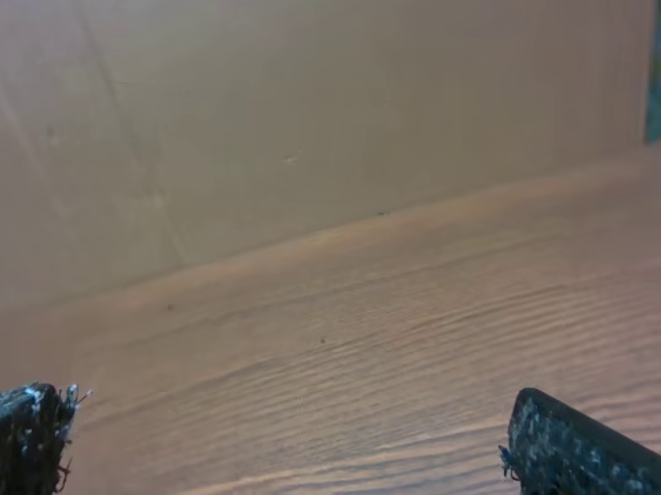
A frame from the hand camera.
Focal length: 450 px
Find the distance between the surface at (492, 173) and the camera. -> ~63.3 centimeters.
How far is the surface at (207, 217) to the surface at (459, 410)? -> ~42.5 centimeters.
Depth difference? the surface at (6, 245) vs. the surface at (109, 334). -> ~8.0 centimeters.
From this vantage point, how far off is the surface at (207, 217)? -> ~61.3 centimeters.
How much is the distance from the surface at (492, 173) to the surface at (442, 299)? -> ~27.8 centimeters.
Does the surface at (325, 343) lie beyond 23 centimeters of the camera? Yes or no? -> Yes.
Estimate how far the surface at (6, 245) lies from the surface at (109, 334) in the physical scene. -> ~23.7 centimeters.
